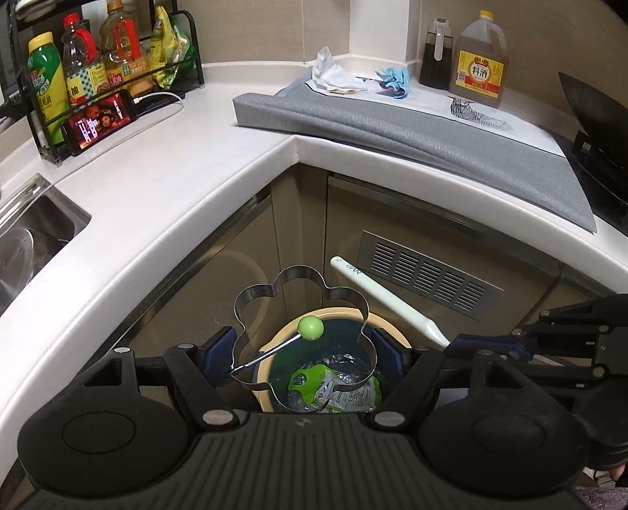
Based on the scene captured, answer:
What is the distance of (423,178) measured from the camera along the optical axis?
295 millimetres

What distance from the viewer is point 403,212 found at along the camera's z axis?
0.367 meters

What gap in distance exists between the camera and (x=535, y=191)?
9.75 inches

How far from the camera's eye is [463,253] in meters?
0.353

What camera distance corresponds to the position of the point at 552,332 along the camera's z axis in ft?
0.430

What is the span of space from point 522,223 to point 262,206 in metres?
0.316

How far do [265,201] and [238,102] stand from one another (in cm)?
14.3

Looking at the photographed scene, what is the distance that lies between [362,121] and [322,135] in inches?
2.10

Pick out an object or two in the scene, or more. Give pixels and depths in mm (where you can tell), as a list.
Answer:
- round bin (387,328)
- blue wad (393,79): 470 mm
- grey mat (412,133): 286 mm
- flower-shaped metal ring (302,337)
- crumpled white tissue (332,75): 487 mm

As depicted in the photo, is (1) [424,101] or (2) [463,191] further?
(1) [424,101]

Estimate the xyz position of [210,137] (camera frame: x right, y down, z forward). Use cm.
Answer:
(-13.8, -17.9, 36.4)

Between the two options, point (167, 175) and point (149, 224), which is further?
point (167, 175)

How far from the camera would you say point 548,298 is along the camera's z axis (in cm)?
30.1

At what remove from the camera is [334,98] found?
44.8 centimetres

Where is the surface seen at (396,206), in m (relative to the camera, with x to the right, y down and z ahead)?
(0.116, -0.078, 0.367)

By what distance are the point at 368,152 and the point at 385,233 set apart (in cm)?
13.5

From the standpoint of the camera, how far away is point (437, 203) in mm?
306

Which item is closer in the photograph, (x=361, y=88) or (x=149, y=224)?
(x=149, y=224)
